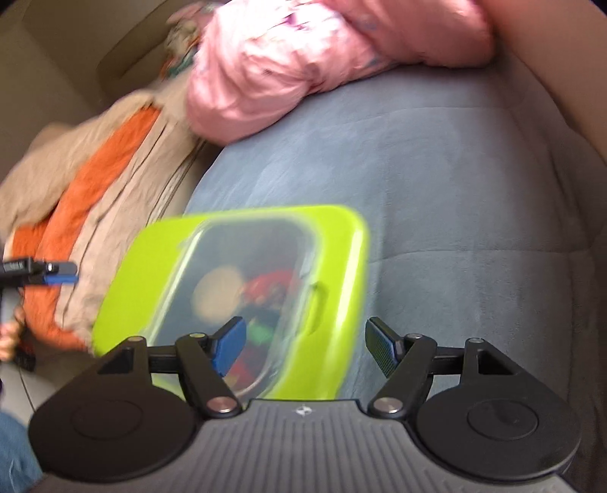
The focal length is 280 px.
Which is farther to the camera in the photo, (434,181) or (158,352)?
(434,181)

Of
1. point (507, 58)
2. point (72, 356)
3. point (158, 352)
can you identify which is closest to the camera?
point (158, 352)

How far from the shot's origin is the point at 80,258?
24.09 inches

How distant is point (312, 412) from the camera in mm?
55

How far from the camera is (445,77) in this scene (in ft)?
1.64

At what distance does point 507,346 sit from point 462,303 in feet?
0.24

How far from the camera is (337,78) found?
0.64 m

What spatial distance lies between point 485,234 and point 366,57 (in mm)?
574

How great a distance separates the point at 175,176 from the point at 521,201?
3.441 ft

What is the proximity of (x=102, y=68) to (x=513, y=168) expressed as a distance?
3.15 meters

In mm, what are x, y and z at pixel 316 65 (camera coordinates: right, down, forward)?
(26, -451, 554)

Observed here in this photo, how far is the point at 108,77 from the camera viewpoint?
1.81 metres

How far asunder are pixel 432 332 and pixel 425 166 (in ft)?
0.87

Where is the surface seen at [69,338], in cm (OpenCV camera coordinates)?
(-65.0, 22.4, 54.9)

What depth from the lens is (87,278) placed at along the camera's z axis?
634 millimetres

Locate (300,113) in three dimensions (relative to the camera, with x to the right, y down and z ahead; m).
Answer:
(-0.012, -0.369, 0.657)

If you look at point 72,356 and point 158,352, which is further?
point 72,356

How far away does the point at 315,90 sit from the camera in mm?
671

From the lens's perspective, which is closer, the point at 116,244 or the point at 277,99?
the point at 277,99

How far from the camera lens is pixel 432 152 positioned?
410mm

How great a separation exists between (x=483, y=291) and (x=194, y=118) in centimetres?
79.3

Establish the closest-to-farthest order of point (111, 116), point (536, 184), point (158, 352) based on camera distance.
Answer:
point (158, 352)
point (536, 184)
point (111, 116)

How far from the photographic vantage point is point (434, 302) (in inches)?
11.32
